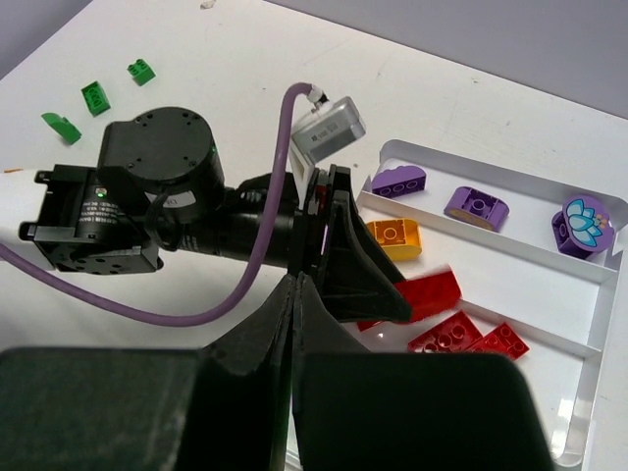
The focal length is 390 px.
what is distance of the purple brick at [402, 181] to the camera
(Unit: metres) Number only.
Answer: 0.438
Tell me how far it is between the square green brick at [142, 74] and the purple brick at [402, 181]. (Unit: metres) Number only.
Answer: 0.483
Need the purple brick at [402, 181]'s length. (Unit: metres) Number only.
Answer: 0.062
